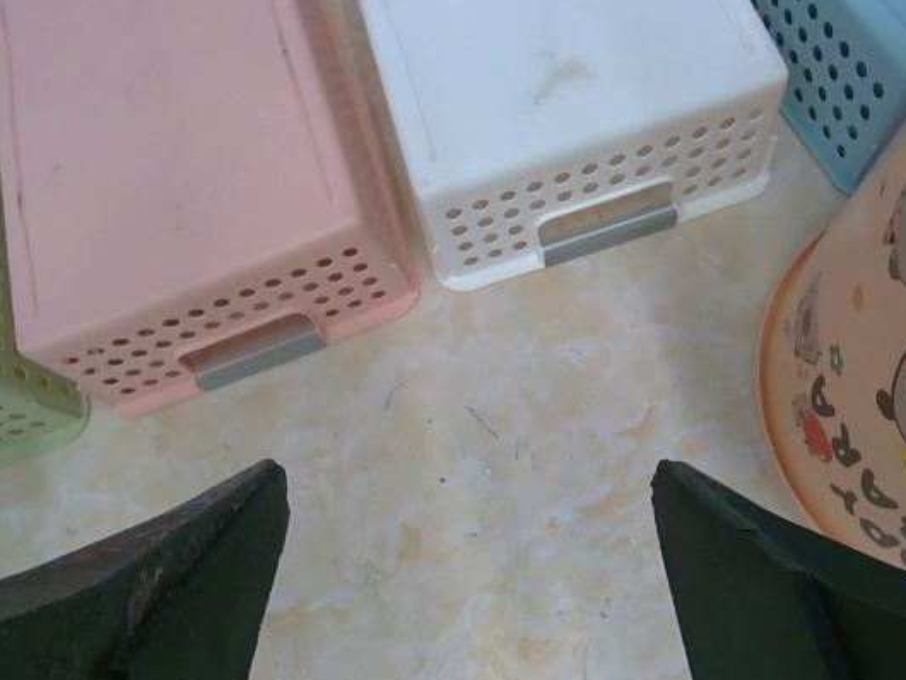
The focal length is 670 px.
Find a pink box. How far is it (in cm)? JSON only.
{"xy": [204, 224], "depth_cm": 34.2}
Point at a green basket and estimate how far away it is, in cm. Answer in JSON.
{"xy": [9, 410], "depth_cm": 37.6}
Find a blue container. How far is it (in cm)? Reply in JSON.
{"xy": [864, 36], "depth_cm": 32.3}
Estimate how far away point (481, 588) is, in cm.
34.8
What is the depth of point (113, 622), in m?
0.078
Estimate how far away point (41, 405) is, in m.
0.386
